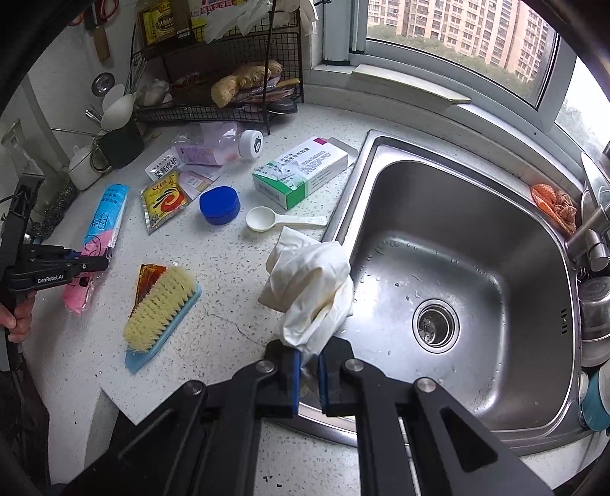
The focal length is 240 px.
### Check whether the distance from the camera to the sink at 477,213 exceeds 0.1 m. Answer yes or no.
Yes

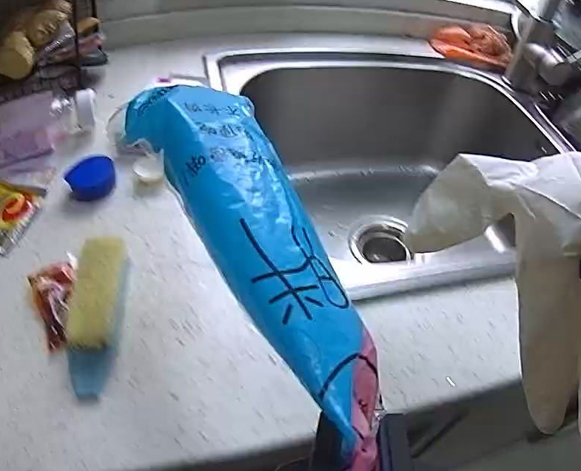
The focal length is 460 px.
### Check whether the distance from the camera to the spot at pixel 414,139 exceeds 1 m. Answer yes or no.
No

